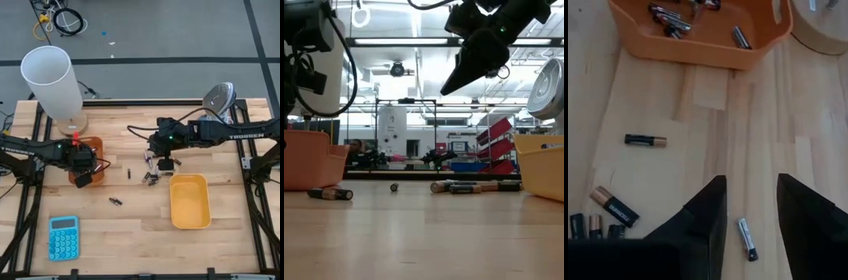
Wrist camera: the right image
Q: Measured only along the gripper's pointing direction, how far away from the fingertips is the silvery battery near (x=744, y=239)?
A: 11.1 centimetres
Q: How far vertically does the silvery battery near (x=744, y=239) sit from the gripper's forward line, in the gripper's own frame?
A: 12.9 centimetres down
